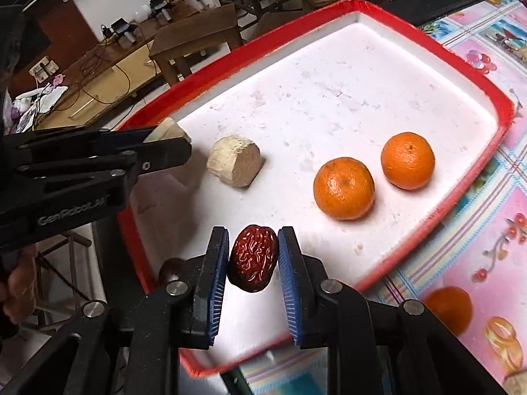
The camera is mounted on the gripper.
Input: A tight bounding box around the red date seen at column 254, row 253 must grow to also include the orange seen at column 344, row 190. Which side edge has to be pushed outward, the right or left one?
Output: right
Input: Sorting by position in the frame with the highest in the image listed first, which of the orange seen at column 344, row 190 or the red date comes first?
Output: the orange
Input: If a bug swapped left and right in a detector, which object would it wrongly call the right one, the red date or the orange seen at column 344, row 190?
Output: the red date
Input: If the screen darkens row by row starting at the bottom, which of the red date or the orange seen at column 344, row 190 goes dark first?
Output: the red date
